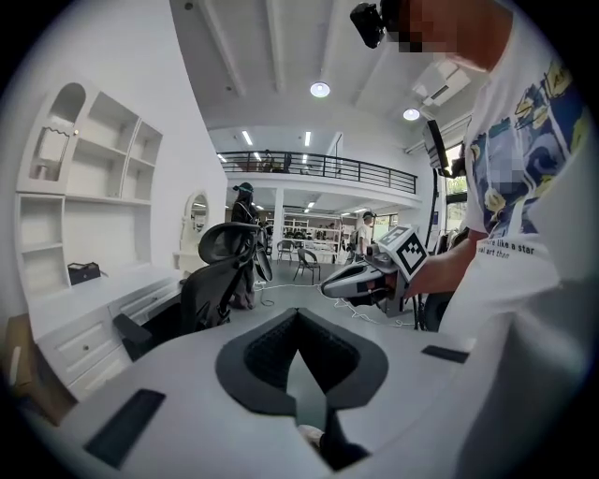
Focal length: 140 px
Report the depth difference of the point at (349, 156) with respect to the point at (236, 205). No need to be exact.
Around 10 ft
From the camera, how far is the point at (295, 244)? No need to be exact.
Around 16 ft
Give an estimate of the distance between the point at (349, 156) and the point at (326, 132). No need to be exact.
Around 6 ft
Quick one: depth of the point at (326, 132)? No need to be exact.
Around 18 ft
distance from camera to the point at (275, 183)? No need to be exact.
Around 15 ft
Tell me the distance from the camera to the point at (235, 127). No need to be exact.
Around 16 ft
